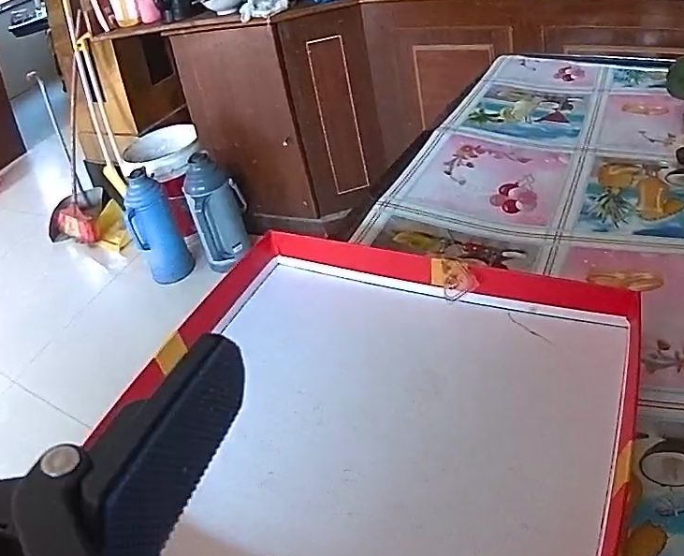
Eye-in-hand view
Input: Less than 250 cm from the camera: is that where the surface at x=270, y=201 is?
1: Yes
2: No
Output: 1: Yes
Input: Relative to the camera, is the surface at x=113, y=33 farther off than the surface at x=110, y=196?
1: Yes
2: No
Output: 2: No
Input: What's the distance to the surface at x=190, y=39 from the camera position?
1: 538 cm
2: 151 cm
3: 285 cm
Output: 2: 151 cm
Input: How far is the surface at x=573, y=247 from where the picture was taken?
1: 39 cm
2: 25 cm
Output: 1: 39 cm
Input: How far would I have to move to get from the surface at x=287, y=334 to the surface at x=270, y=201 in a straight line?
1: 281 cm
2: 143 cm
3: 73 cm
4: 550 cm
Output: 2: 143 cm
